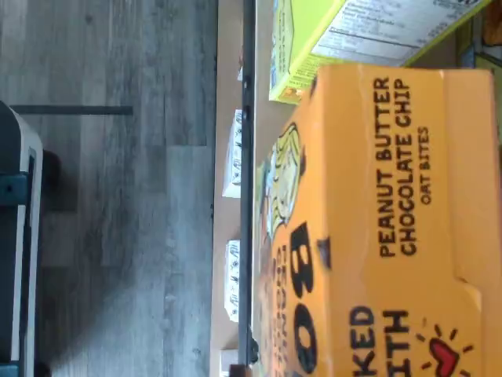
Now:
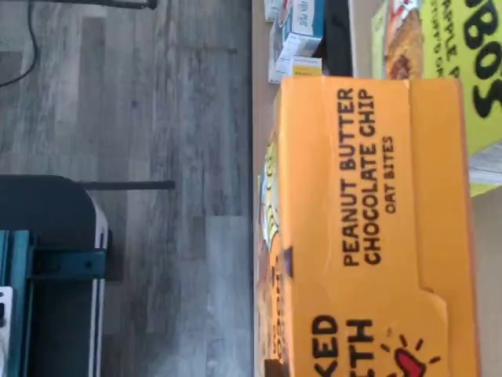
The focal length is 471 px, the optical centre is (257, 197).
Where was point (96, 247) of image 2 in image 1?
[22, 170]
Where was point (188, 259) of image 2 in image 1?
[147, 191]
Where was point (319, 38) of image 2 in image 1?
out of view
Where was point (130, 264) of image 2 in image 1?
[84, 194]
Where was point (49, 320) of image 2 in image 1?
out of view
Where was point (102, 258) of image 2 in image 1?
[24, 182]
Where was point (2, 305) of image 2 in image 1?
out of view
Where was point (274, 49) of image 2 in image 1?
out of view
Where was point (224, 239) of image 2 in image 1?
[186, 171]
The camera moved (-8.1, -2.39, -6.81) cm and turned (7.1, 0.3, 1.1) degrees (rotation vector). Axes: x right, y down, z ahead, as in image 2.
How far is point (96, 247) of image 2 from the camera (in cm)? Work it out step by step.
In image 1: (22, 170)
Lens distortion: small
Corrected for the turn = (22, 170) rotated by (-7.1, -0.3, -1.1) degrees = (19, 233)
Parallax in x = 19 − 96 = -77 px
Pixels from centre = 19 − 257 = -238 px
Depth = (focal length × move right − pixels from centre × move ahead) ÷ parallax = (471 × (-8.1) − (-238) × (-6.81)) ÷ (-77) = (-3815.1 − 1620.78) ÷ (-77) = -5435.88 ÷ (-77) = 70.6 cm
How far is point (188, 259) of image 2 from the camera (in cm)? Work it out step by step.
In image 1: (147, 191)
Lens distortion: small
Corrected for the turn = (147, 191) rotated by (-7.1, -0.3, -1.1) degrees = (144, 252)
Parallax in x = 144 − 188 = -44 px
Pixels from centre = 144 − 257 = -113 px
Depth = (focal length × move right − pixels from centre × move ahead) ÷ parallax = (471 × (-8.1) − (-113) × (-6.81)) ÷ (-44) = (-3815.1 − 769.53) ÷ (-44) = -4584.63 ÷ (-44) = 104.2 cm
